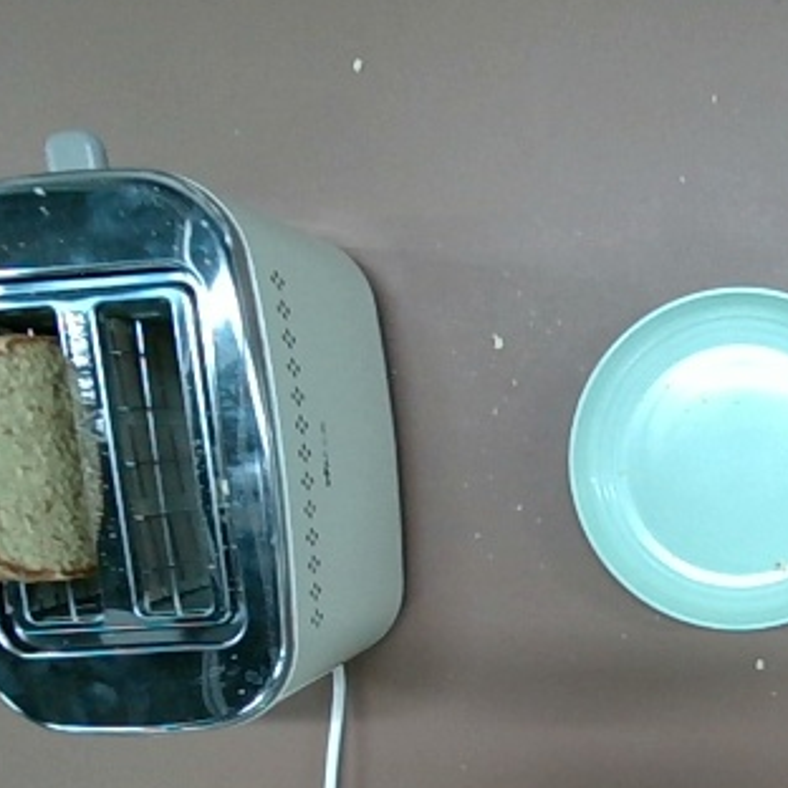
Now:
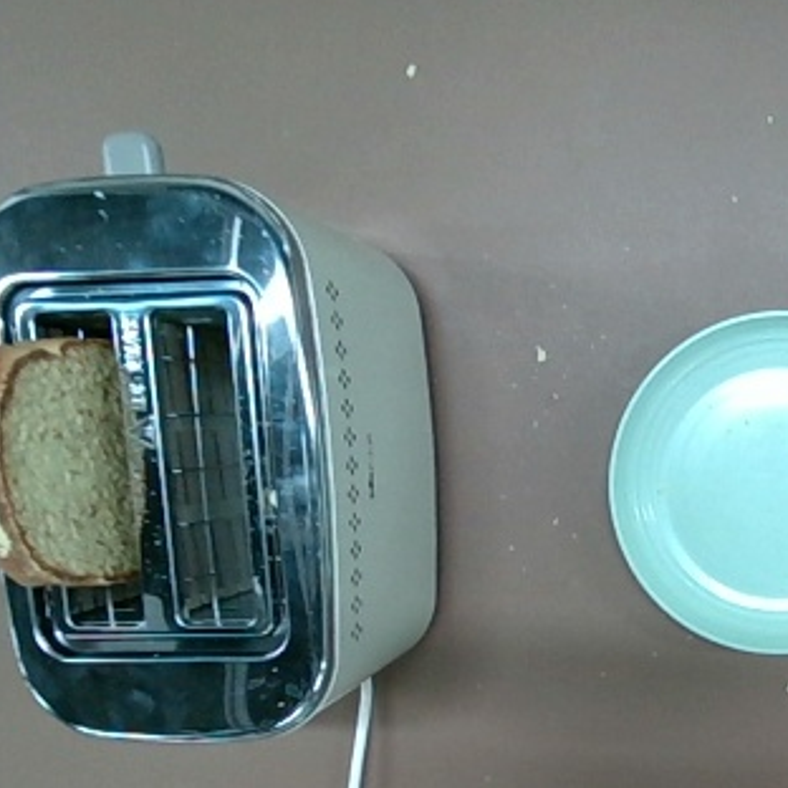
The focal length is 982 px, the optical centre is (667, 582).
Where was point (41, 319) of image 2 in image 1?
out of view
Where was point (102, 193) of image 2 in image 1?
[42, 189]
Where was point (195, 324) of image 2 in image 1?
[144, 318]
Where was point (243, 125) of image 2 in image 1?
[193, 124]
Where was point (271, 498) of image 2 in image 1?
[223, 487]
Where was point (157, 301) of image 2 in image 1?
[103, 296]
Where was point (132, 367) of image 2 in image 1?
[79, 361]
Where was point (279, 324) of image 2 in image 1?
[223, 314]
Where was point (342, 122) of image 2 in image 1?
[291, 118]
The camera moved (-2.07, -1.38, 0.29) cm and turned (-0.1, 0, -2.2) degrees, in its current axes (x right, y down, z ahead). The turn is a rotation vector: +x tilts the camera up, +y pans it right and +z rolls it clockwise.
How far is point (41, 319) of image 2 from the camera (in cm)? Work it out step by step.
In image 1: out of view, so can't triangulate
Depth ≈ 42.1 cm
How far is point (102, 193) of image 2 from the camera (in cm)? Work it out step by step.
In image 1: (42, 189)
Lens distortion: too large to triangulate
Depth ≈ 40.7 cm
